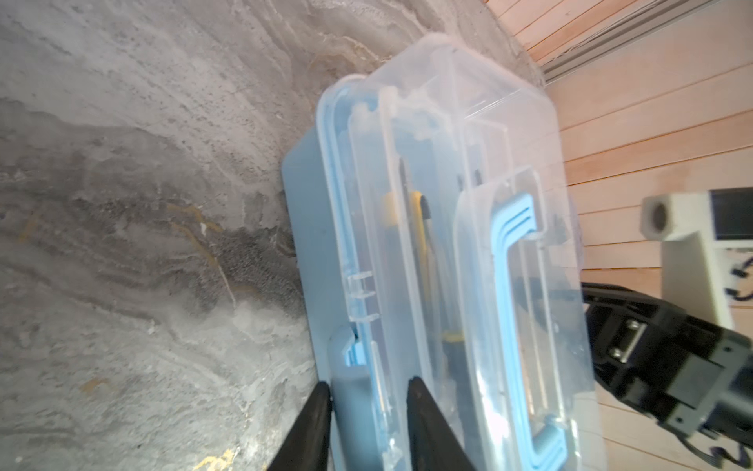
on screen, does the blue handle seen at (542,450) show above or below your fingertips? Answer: Below.
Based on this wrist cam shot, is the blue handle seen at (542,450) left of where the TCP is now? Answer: No.
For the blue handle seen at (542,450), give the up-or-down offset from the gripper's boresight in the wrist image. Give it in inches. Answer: down by 2.0
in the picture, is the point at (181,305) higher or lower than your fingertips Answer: Higher.
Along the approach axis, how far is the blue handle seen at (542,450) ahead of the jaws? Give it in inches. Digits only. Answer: 0.3
